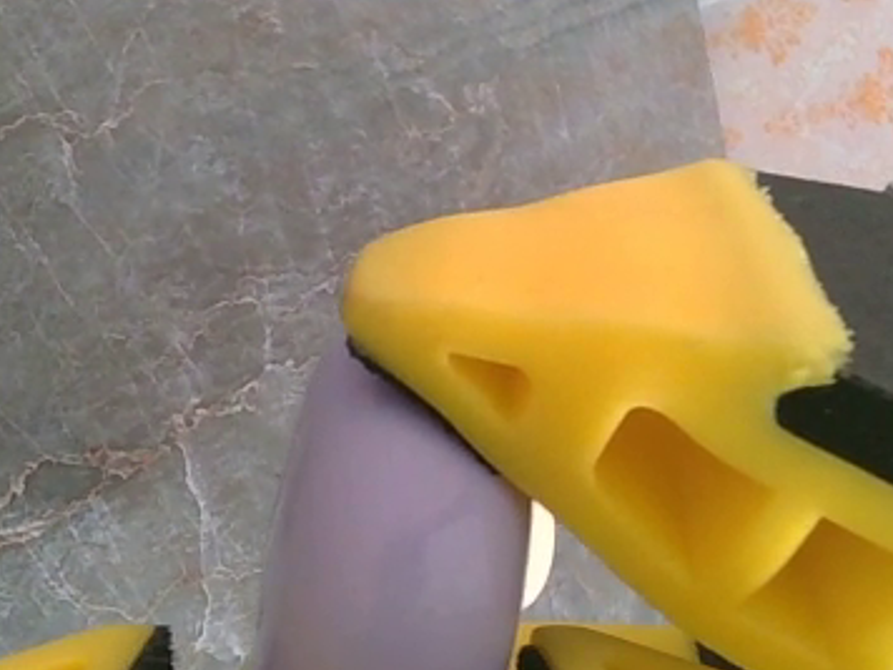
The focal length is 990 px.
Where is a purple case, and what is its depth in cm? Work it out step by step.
Position in the image: (397, 565)
Opposite edges: (264, 573), (517, 622)
Apparent span = sqrt((517 - 264)^2 + (622 - 573)^2) = 258 px
True span: about 2.0 cm
Distance from the camera = focal length * true span / apparent span = 990 * 2.0 / 258 = 7.7 cm
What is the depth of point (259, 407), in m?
0.215
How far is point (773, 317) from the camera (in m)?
0.067
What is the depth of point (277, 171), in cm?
23.6
